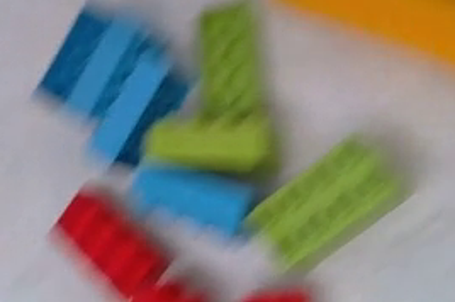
What depth would a depth sensor at the camera report for the lime green brick at (321, 207)? Roughly is fine.
~12 in.

Width across the light blue brick at (216, 202), please. Roughly is fine.
~1 in.

Does a 2 in opening suffice to grasp the lime green brick at (321, 207) across its width? Return a boolean.
True

how far away is the light blue brick at (216, 202) from the camera in this shot
Roughly is fine.
~13 in.

